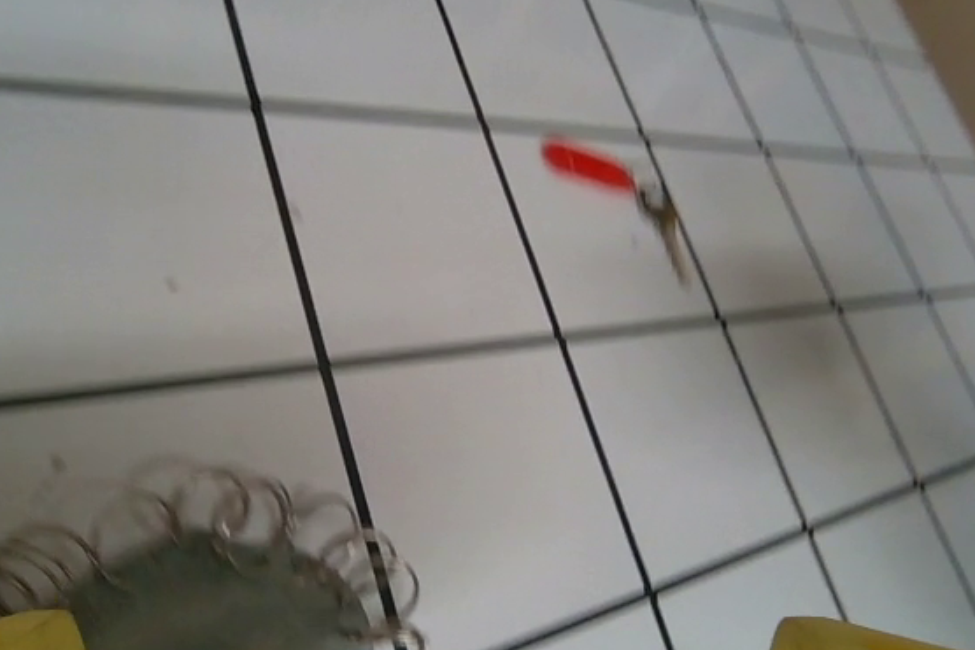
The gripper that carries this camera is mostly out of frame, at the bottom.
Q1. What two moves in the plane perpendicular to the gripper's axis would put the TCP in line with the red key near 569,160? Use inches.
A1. 2.6 right / 1.2 up

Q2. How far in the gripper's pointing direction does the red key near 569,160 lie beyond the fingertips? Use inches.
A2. 10.1

